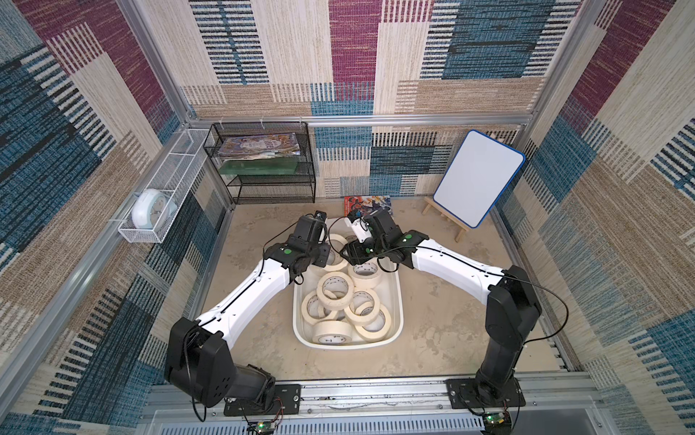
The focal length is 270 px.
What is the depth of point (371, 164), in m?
1.148
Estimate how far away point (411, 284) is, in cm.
97.9
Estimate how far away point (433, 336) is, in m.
0.859
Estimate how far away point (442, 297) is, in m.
0.944
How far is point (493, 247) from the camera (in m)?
1.078
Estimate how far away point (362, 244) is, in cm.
76.7
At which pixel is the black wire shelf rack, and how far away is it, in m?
(274, 160), 0.831 m
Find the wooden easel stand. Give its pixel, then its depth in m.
(438, 209), 1.092 m
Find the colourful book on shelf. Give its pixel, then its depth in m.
(278, 144), 0.872 m
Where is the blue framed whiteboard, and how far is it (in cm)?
(481, 166), 87.7 cm
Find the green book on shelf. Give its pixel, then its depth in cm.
(276, 165), 102.9 cm
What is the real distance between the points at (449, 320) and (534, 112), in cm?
76.6
